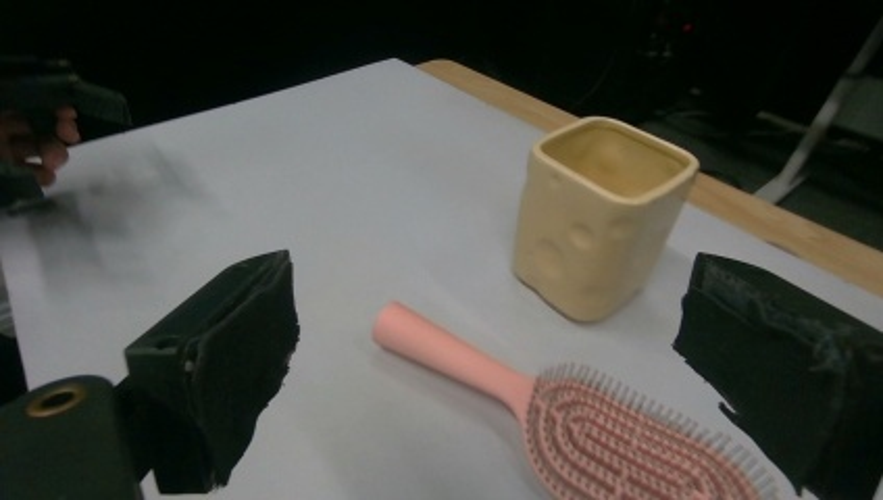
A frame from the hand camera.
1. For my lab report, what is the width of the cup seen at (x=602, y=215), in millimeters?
100 mm
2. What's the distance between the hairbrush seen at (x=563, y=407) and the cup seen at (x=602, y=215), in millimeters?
110 mm
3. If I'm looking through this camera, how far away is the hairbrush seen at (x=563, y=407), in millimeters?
254 mm
